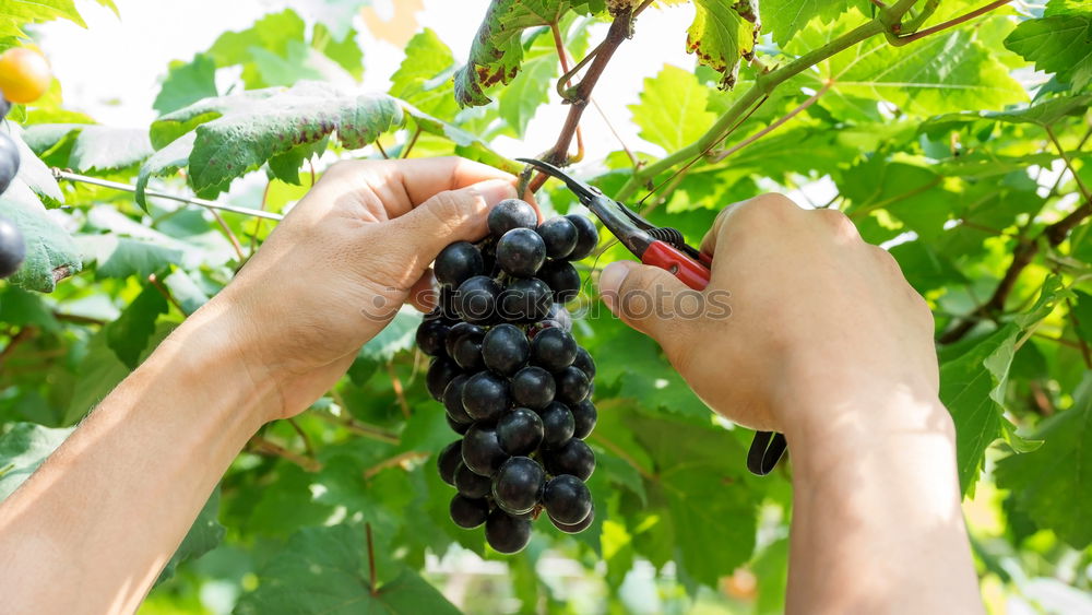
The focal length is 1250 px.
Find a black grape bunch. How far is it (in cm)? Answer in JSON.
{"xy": [512, 376], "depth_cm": 55.7}
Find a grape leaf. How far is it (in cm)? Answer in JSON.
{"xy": [264, 129], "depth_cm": 59.4}
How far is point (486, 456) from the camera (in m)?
0.545
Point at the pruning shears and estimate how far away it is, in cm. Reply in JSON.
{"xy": [666, 259], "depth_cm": 57.7}
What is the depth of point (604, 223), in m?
0.604
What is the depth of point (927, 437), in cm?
50.1
